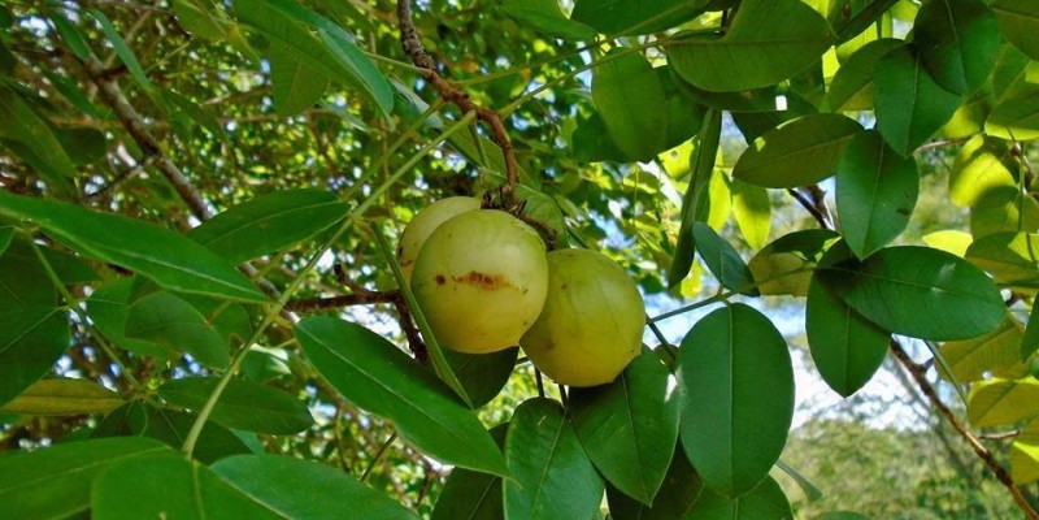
What distance is there between the green fruit at <481, 281> and the glossy leaf at <398, 393>? Reply in plain English.
Answer: Straight-line distance, the green fruit at <481, 281> to the glossy leaf at <398, 393>: 5.1 centimeters.
What distance is there between the surface at <333, 338> and the surface at <661, 1>? Reply in plain English.
Answer: Straight-line distance, the surface at <333, 338> to the surface at <661, 1>: 18.1 centimeters.
What distance is there between the surface at <252, 245> and the surface at <855, 213>? Reply in plain English.
Answer: Straight-line distance, the surface at <252, 245> to the surface at <855, 213>: 19.6 centimeters.
